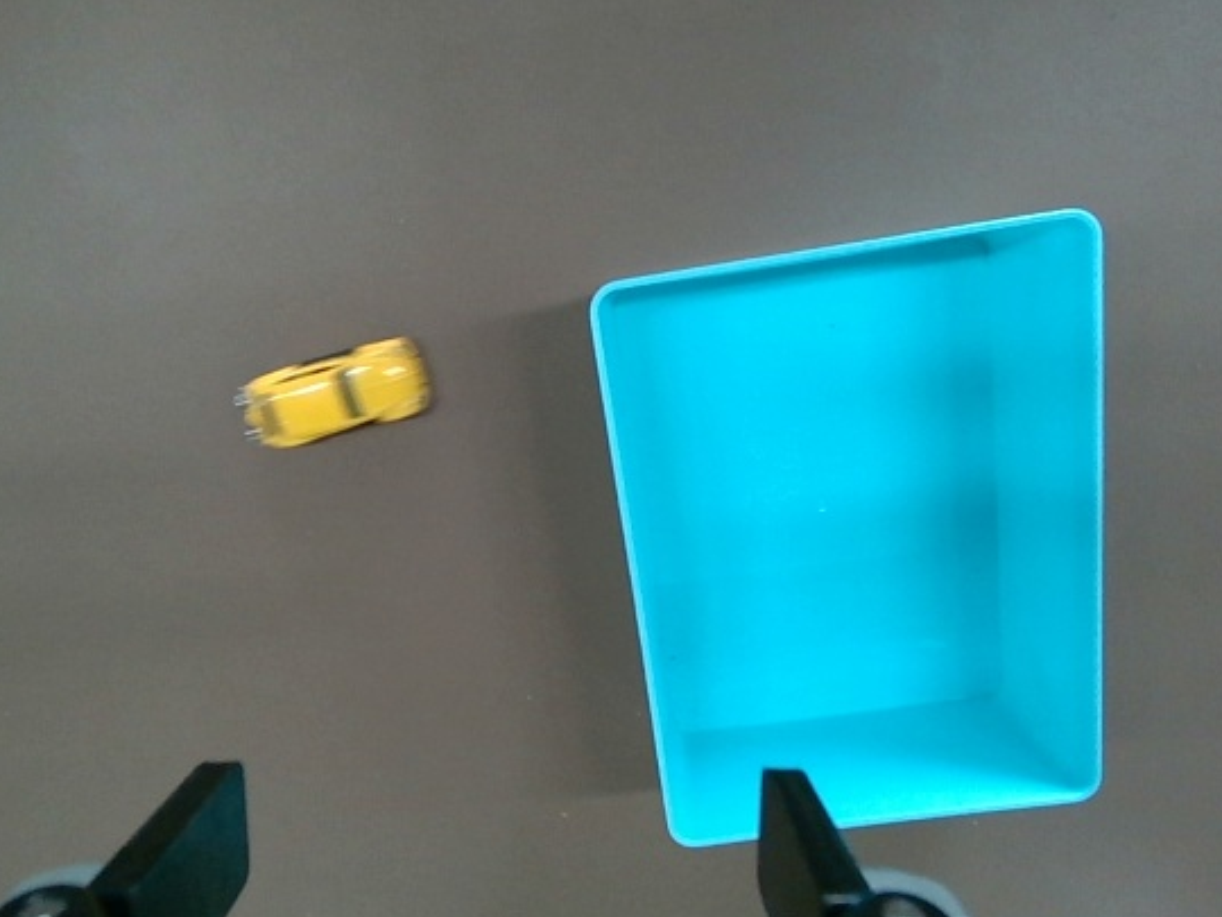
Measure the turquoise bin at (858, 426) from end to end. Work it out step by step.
True span ≈ 32.7 cm
Endpoints: (842, 246), (923, 815)
Apparent span = √((923 − 842)² + (815 − 246)²) = 575 px
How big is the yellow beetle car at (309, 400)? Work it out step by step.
True span ≈ 12.0 cm
Endpoints: (244, 417), (426, 371)
Apparent span = √((426 − 244)² + (417 − 371)²) = 188 px
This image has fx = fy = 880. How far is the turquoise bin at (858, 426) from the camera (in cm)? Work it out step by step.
Depth = focal length × true span ÷ apparent span = 880 × 32.7 ÷ 575 = 50.0 cm
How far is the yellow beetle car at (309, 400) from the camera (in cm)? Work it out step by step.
Depth = focal length × true span ÷ apparent span = 880 × 12.0 ÷ 188 = 56.2 cm
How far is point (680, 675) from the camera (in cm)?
57.9
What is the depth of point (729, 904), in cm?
62.1
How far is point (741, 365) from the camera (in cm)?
52.5
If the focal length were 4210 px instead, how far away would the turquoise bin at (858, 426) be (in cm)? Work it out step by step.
Depth = focal length × true span ÷ apparent span = 4210 × 32.7 ÷ 575 = 239.4 cm
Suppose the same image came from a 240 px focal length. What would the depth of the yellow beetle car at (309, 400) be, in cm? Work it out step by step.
Depth = focal length × true span ÷ apparent span = 240 × 12.0 ÷ 188 = 15.3 cm
